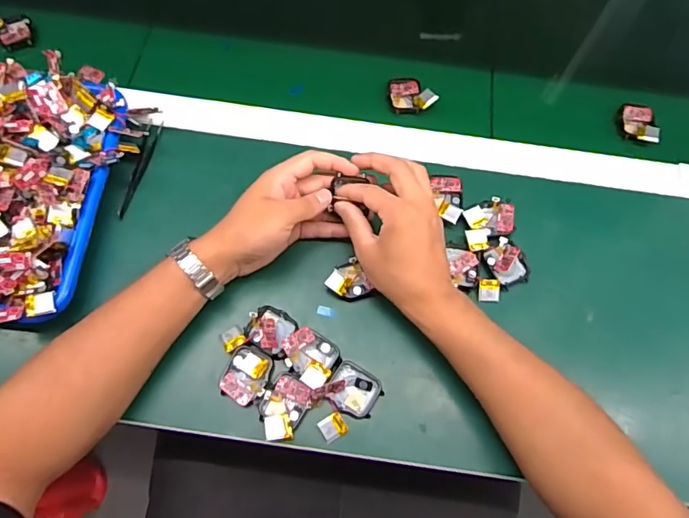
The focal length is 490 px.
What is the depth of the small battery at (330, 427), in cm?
42.0
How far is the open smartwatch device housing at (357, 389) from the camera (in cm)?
43.3
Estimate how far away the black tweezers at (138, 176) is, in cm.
50.4
